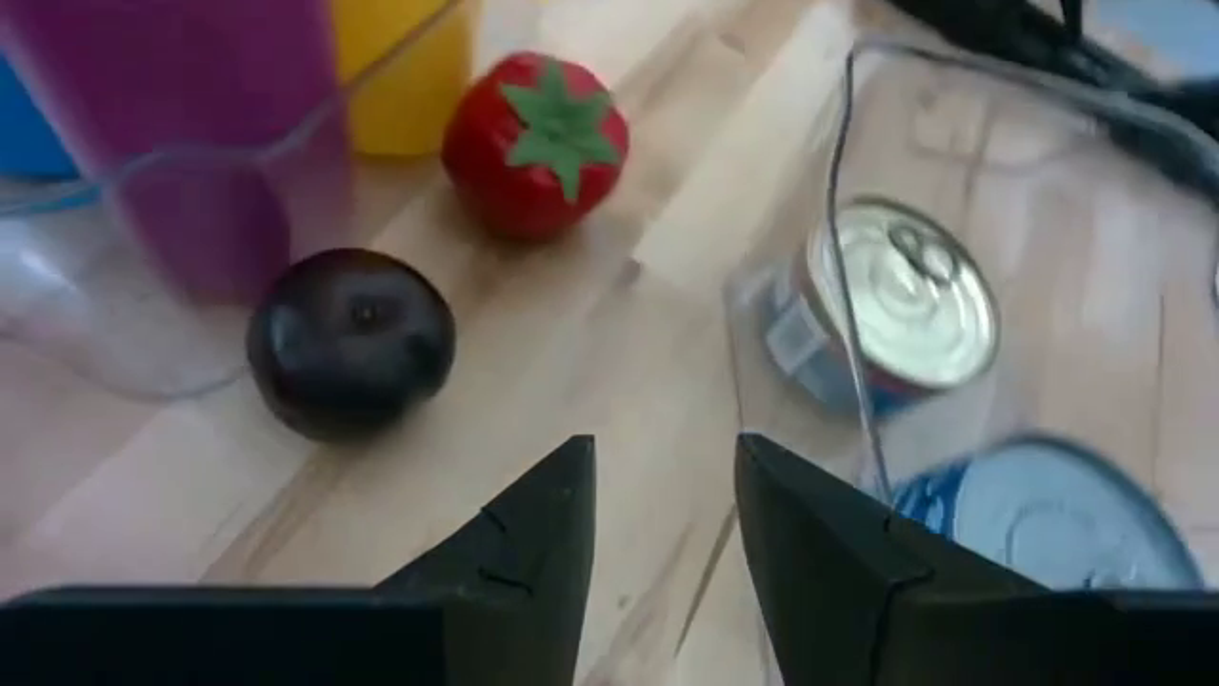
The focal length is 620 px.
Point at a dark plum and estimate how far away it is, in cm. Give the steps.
Pixel: (353, 343)
Edges: (265, 403), (428, 281)
Span in the image = sqrt((428 - 265)**2 + (403 - 281)**2) = 204 px
Real span ~ 5.4 cm
Depth = focal length * real span / span in the image = 620 * 5.4 / 204 = 16.4 cm
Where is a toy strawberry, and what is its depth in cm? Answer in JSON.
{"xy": [536, 145], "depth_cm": 20.7}
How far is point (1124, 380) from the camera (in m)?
0.322
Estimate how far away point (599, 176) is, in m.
0.220
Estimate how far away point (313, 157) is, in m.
0.176
